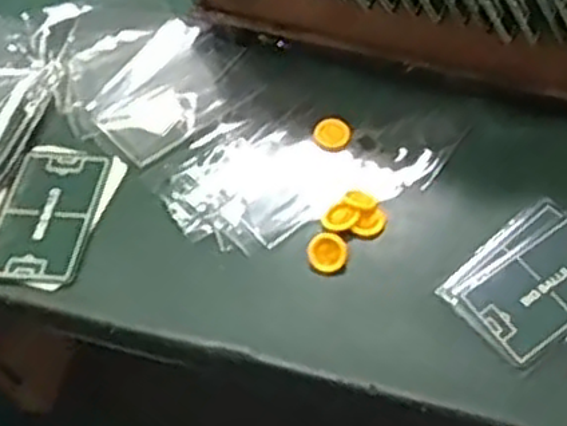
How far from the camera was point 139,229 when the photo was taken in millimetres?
502

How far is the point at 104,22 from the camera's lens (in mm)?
579

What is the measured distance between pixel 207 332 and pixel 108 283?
0.199 ft

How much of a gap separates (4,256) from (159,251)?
8.1 cm

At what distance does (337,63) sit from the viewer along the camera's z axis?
0.551 metres

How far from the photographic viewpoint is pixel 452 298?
0.458 meters

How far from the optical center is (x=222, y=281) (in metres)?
0.481

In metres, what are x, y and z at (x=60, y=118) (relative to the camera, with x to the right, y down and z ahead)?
(-0.131, -0.059, 0.552)

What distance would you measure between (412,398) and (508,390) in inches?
1.91

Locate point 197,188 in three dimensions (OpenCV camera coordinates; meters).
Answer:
(-0.046, -0.015, 0.509)

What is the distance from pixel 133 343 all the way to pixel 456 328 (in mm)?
169

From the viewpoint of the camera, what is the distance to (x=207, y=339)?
47.0 centimetres

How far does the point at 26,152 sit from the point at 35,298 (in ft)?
0.313

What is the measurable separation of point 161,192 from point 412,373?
0.174 m

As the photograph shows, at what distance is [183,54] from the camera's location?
57.0cm

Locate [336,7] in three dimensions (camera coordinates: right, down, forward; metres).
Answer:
(0.031, -0.120, 0.501)

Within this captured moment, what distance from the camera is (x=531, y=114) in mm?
512

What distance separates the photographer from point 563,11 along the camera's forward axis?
1.443 feet
